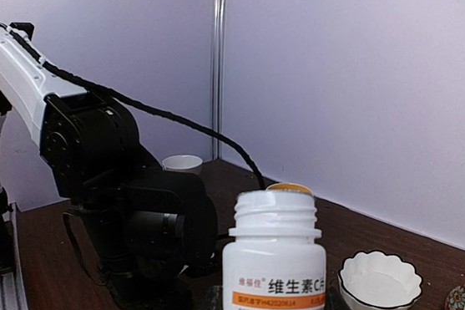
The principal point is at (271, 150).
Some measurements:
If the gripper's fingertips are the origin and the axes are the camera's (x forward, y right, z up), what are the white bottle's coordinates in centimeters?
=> (-1.7, -0.1, 2.3)
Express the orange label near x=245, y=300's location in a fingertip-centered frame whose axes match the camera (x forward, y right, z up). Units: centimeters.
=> (-2.0, -0.9, 1.2)
